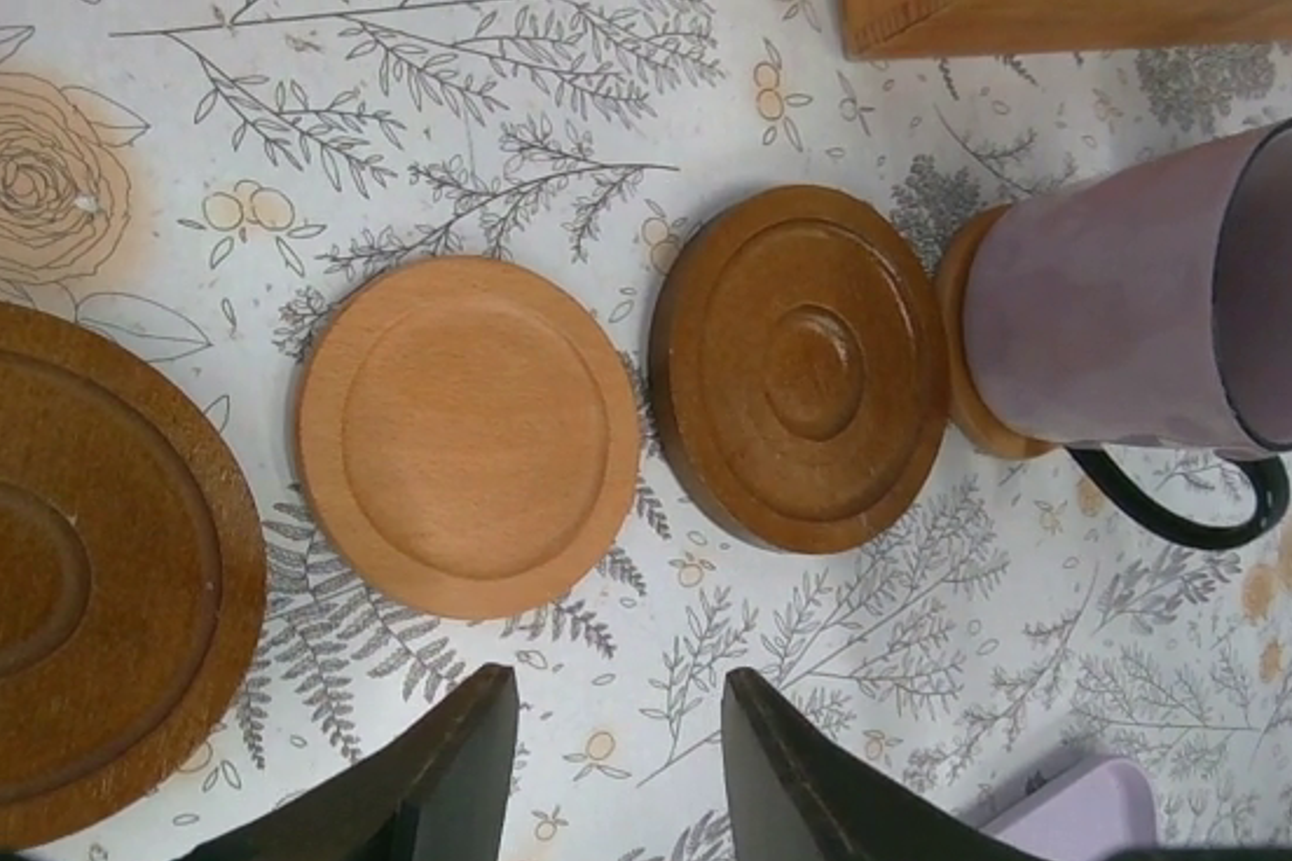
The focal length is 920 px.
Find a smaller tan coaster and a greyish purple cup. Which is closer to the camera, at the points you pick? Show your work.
Smaller tan coaster: at (972, 415), depth ~ 31.4 cm
Greyish purple cup: at (1176, 298), depth ~ 23.7 cm
Comparison: 23.7 < 31.4
Closer to the camera: greyish purple cup
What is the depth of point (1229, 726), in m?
0.431
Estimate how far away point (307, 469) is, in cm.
20.6
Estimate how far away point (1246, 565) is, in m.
0.427
